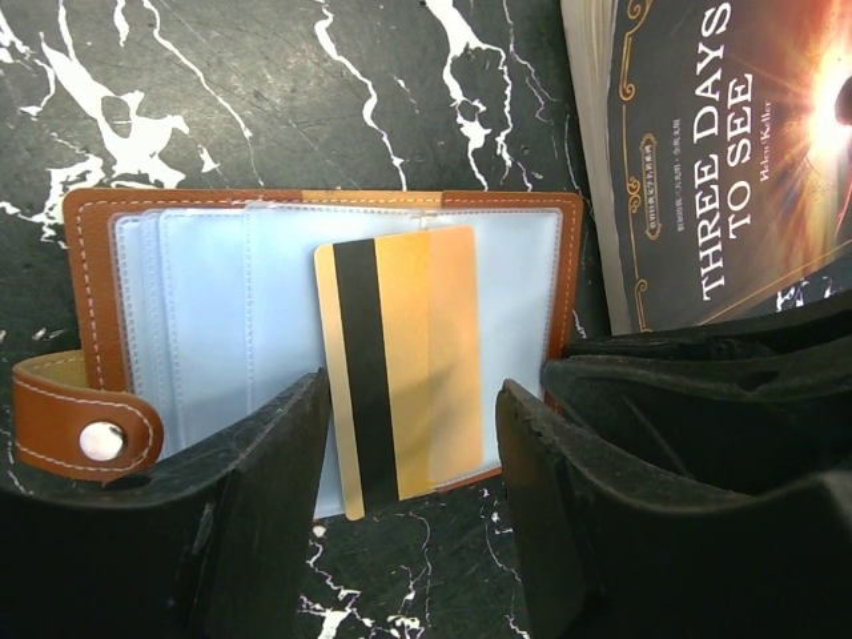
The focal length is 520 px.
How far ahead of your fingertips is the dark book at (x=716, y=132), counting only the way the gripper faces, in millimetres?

Looks like 106mm.

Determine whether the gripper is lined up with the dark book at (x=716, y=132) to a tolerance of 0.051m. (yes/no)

No

